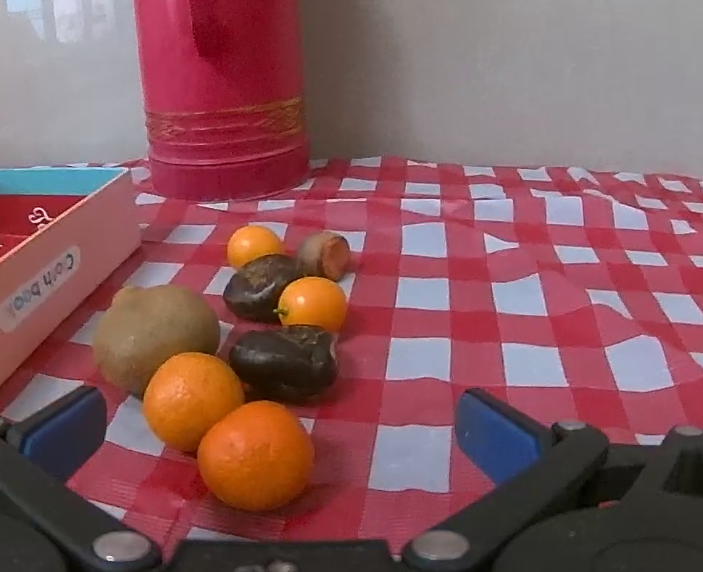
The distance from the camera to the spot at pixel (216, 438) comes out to 165 mm.
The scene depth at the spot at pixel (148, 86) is 417 mm.
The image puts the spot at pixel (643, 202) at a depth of 445 mm.
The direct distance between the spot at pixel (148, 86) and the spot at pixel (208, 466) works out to 365 mm.
